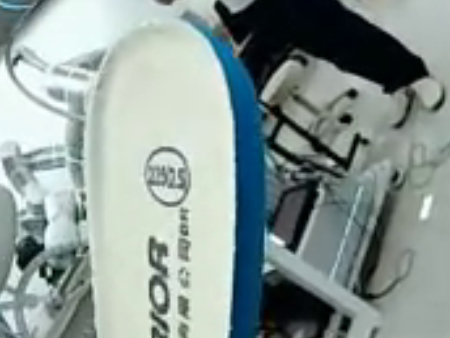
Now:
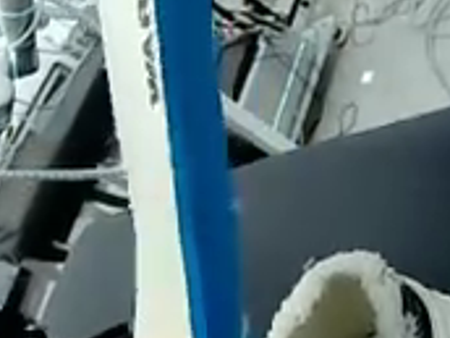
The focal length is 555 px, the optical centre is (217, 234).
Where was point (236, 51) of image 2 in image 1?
[297, 196]
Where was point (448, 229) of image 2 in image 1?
out of view
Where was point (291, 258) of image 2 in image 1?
out of view
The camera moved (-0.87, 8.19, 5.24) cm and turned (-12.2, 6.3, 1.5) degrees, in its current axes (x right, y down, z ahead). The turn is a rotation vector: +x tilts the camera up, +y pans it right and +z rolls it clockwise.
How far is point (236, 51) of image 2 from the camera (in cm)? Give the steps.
Match in image 1: (297, 196)
Lens distortion: too large to triangulate
Depth ≈ 178.2 cm
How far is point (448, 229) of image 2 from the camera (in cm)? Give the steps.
Match in image 1: out of view, so can't triangulate
Depth ≈ 18.9 cm
